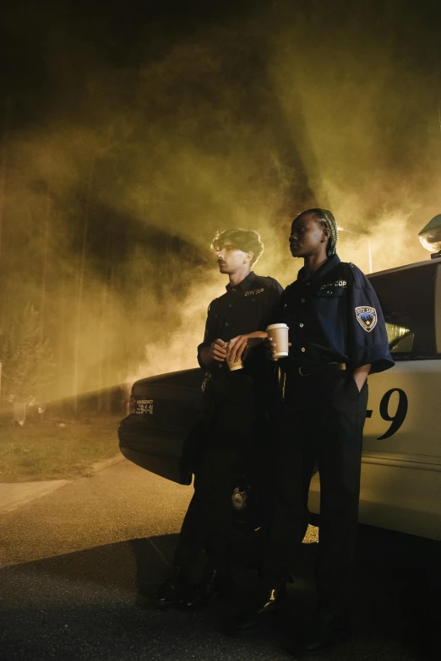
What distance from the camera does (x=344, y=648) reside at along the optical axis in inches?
84.2

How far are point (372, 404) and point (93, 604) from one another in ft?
5.25

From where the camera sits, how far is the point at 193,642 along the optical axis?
2184mm

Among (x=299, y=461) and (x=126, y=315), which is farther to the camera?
(x=126, y=315)

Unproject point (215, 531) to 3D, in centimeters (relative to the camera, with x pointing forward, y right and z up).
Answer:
(270, -2, -100)

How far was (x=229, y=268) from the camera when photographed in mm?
2891

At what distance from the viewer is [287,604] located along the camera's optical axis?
2.61 m

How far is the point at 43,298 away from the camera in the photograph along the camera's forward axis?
30.0m

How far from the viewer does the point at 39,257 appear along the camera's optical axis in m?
28.1

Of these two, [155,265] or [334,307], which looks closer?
[334,307]

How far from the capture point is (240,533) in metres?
2.68

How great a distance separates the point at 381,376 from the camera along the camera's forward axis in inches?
96.7

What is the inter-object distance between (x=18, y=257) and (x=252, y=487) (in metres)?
26.5

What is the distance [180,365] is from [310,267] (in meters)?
24.1

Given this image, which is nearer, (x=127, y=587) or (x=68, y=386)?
(x=127, y=587)

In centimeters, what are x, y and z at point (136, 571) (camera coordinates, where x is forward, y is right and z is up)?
(308, -47, -136)

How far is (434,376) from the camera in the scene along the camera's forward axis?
88.7 inches

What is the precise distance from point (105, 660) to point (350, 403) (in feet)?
4.39

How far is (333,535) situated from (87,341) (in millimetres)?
33877

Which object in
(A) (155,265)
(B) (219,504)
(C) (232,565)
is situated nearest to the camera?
(B) (219,504)

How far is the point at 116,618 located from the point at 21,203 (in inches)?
913

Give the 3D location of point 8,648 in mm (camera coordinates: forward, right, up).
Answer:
(2086, -814, -1220)

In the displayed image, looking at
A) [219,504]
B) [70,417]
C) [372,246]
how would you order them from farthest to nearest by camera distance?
[70,417]
[372,246]
[219,504]
